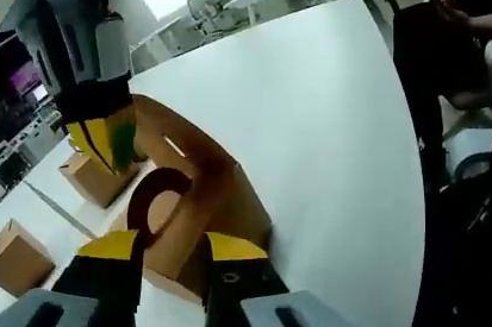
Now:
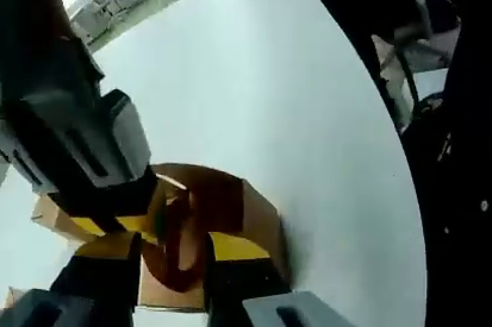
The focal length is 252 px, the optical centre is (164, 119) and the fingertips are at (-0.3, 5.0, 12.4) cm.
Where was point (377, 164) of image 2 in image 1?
[393, 212]
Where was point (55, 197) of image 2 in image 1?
[58, 98]
